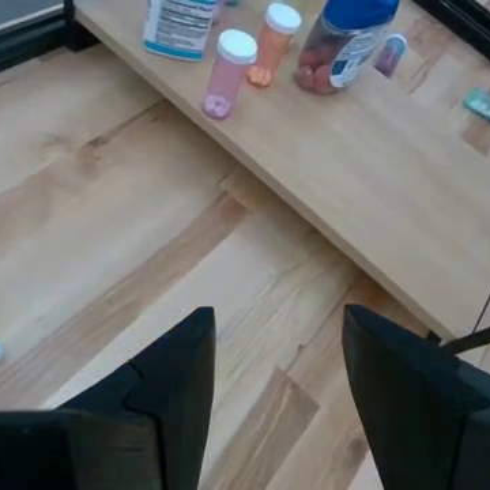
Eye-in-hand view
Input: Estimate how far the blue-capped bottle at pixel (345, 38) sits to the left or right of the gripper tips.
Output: Right: 7.1 centimetres
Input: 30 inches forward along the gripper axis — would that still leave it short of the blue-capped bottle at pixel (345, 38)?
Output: No
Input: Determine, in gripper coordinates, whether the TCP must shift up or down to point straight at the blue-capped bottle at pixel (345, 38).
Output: Up
